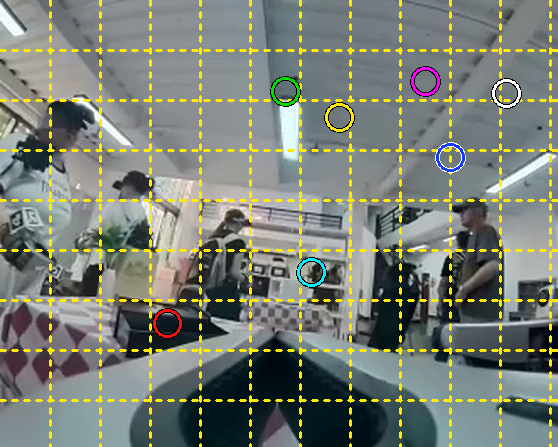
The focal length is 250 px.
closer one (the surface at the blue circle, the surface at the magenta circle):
the surface at the magenta circle
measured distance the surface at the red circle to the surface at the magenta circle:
2.80 metres
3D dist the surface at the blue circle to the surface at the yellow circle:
1.87 metres
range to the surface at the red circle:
0.62 metres
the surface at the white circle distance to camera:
1.91 metres
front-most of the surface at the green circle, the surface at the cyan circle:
the surface at the green circle
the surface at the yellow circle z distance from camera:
2.89 metres
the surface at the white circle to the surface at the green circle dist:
2.41 metres
